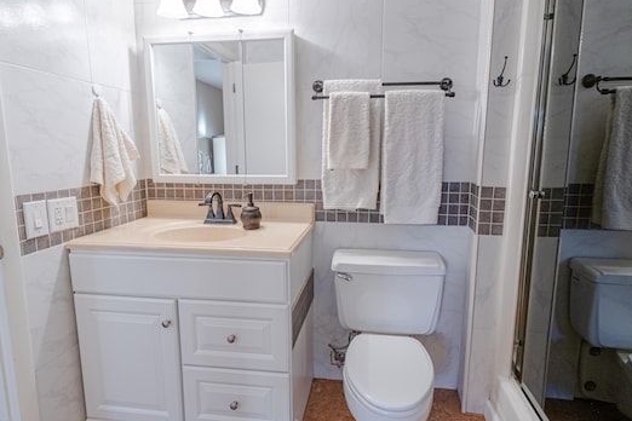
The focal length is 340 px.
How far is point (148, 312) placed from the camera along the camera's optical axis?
1337mm

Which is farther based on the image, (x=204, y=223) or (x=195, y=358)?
(x=204, y=223)

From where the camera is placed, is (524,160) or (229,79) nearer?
(524,160)

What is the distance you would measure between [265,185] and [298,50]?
0.67m

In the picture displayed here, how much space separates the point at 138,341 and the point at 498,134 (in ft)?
5.54

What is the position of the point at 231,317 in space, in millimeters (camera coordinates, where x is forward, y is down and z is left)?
(1291, 404, 315)

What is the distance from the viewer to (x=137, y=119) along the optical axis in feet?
5.73

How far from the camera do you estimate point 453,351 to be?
1.71 meters

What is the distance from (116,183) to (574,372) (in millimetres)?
2131

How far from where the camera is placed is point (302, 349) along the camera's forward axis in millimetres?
1506

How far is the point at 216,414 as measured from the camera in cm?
138

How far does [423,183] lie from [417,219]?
0.55ft

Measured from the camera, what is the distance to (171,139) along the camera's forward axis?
5.76 feet

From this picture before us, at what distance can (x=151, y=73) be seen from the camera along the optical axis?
66.9 inches

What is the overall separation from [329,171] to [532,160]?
33.6 inches

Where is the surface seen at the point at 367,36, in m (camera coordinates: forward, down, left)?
(1.53, -0.81, -0.24)

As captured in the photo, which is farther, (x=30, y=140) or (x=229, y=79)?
(x=229, y=79)

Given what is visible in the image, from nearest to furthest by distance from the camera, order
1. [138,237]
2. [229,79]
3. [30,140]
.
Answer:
[30,140]
[138,237]
[229,79]

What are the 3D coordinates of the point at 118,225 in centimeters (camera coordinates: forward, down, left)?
(163, 7, 93)

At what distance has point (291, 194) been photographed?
5.60ft

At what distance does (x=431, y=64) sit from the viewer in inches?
59.3

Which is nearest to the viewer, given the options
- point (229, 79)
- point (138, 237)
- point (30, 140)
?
point (30, 140)

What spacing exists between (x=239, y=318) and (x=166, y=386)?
439 millimetres
